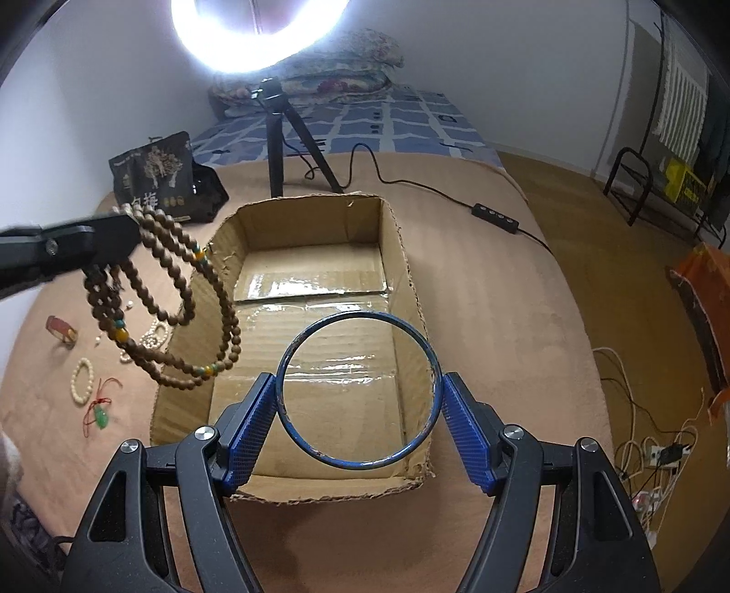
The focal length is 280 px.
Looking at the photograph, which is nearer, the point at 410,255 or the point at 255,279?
the point at 255,279

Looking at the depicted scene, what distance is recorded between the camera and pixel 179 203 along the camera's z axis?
0.34m

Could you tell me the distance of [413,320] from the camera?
19.0cm

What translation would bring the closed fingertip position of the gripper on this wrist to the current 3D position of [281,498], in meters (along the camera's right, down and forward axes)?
(-0.040, 0.062, -0.017)

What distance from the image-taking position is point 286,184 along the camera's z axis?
0.43 m

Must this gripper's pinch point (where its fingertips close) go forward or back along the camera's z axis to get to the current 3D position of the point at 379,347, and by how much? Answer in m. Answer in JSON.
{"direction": "forward", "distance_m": 0.103}

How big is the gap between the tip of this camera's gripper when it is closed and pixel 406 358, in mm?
78

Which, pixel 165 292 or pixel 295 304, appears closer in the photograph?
pixel 295 304

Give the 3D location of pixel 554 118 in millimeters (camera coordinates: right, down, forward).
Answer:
(1151, -1092, 1081)

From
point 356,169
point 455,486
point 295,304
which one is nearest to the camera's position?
point 455,486

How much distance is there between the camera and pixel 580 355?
0.22 metres

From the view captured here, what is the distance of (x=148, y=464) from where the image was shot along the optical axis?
5.4 cm

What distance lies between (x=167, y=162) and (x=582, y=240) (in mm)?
1324

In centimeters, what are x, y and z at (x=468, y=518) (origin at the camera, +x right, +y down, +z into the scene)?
(7.8, 15.4, 14.5)

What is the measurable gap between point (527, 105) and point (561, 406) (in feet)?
5.53

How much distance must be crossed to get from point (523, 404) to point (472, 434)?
16.8 centimetres

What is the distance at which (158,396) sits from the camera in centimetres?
14.3

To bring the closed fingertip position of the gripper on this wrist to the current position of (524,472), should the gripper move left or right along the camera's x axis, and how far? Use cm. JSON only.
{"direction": "right", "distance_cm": 4.1}

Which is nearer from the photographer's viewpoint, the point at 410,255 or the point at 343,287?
the point at 343,287

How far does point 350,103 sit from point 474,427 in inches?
44.14

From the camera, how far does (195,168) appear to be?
0.32m

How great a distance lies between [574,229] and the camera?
0.90m

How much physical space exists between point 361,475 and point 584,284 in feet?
3.10

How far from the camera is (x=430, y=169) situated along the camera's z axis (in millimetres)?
449

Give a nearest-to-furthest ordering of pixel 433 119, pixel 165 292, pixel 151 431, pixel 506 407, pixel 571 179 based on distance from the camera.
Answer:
pixel 151 431 → pixel 506 407 → pixel 165 292 → pixel 433 119 → pixel 571 179

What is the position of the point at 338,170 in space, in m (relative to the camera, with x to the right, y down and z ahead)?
(-0.037, -0.230, 0.450)

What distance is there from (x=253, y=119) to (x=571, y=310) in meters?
1.08
